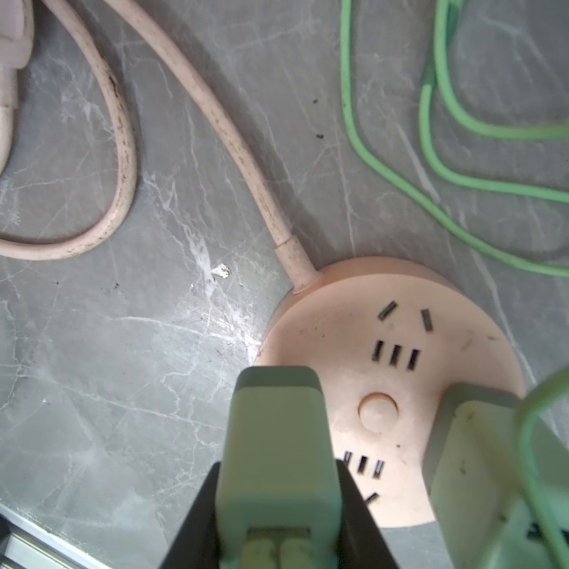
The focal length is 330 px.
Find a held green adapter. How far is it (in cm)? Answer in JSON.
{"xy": [276, 426], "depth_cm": 8.2}
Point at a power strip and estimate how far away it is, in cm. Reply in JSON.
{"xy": [396, 329], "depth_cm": 11.7}
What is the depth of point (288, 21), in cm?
12.5
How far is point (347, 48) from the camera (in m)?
0.122
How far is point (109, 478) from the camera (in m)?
0.190
